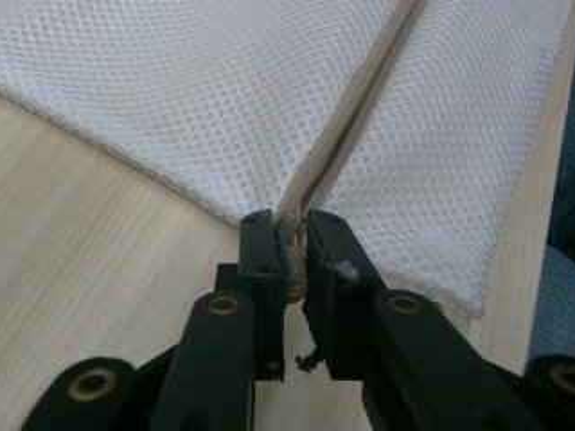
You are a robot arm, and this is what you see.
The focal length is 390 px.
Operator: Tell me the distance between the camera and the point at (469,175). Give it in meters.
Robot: approx. 0.153 metres
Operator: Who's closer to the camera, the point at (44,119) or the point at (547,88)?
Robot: the point at (44,119)
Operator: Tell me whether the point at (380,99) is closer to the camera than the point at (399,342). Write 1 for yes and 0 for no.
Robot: 0
